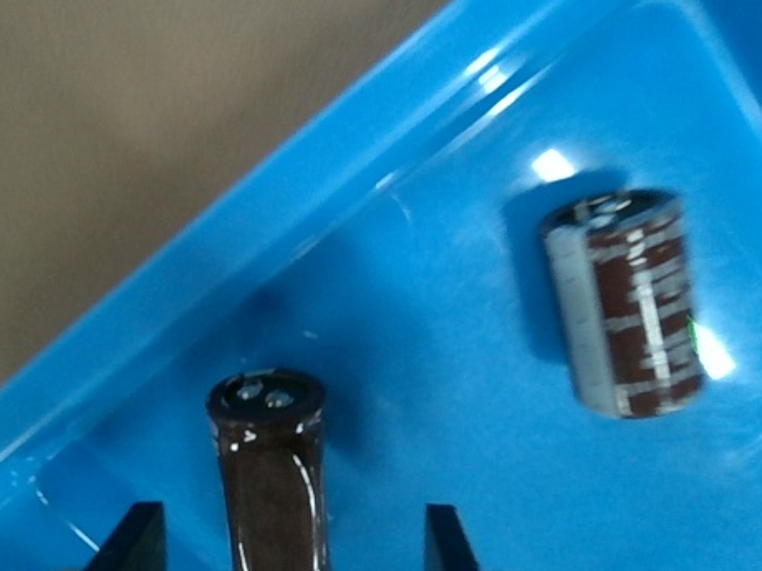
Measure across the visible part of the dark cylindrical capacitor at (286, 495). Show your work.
Real size ~ 2.4 cm
Edge pixels: (226, 499), (324, 494)
Apparent size = sqrt((324 - 226)**2 + (499 - 494)**2) = 98 px
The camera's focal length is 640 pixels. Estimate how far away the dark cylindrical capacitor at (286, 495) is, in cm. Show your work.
Depth = focal length * real size / apparent size = 640 * 2.4 / 98 = 15.7 cm
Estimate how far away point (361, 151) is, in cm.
12.3
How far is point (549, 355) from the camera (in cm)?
16.9
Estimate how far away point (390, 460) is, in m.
0.182
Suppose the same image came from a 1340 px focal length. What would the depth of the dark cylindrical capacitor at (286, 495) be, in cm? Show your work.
Depth = focal length * real size / apparent size = 1340 * 2.4 / 98 = 32.8 cm
